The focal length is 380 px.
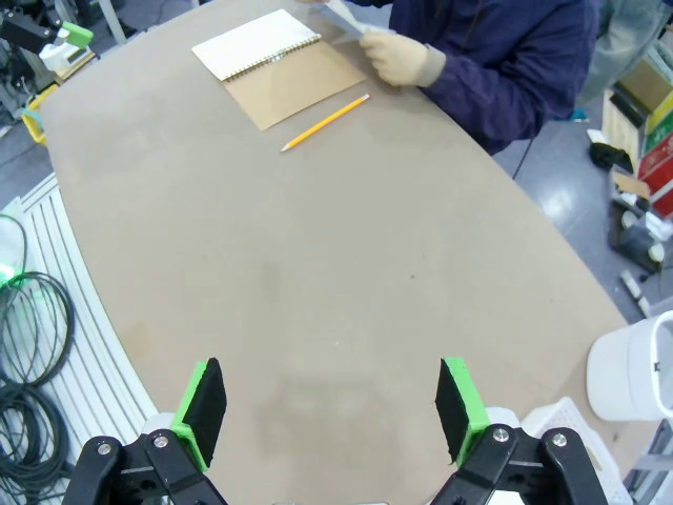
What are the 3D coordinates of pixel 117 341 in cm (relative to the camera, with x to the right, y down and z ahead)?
(-37.7, 13.7, 57.1)

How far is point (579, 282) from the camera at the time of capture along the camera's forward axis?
0.49m

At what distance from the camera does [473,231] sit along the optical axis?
0.51m

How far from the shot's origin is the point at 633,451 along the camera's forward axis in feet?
1.30

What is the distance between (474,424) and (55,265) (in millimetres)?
793

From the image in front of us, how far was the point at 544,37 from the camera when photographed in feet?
1.54

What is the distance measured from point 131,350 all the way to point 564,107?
76.8cm

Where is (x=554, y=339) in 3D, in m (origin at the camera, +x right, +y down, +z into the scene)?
(0.300, 0.107, 0.460)

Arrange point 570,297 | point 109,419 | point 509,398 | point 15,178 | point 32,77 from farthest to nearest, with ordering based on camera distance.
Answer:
1. point 15,178
2. point 32,77
3. point 109,419
4. point 570,297
5. point 509,398

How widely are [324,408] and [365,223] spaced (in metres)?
0.24

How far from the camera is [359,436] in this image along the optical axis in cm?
41.3

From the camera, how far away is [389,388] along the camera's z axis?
17.09 inches

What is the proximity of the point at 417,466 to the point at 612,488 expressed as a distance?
0.882 feet

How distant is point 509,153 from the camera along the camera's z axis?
65.14 inches

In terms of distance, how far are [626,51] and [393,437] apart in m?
1.68

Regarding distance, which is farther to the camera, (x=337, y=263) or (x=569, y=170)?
(x=569, y=170)

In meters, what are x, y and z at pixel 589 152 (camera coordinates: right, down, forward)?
(1.372, -0.595, 1.696)

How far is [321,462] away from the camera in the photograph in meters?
0.40

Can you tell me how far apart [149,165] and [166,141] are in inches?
1.95

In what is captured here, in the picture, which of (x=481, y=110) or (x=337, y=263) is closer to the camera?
(x=337, y=263)

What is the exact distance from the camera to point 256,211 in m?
0.51

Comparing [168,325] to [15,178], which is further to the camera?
[15,178]

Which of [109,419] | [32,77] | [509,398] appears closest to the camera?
[509,398]
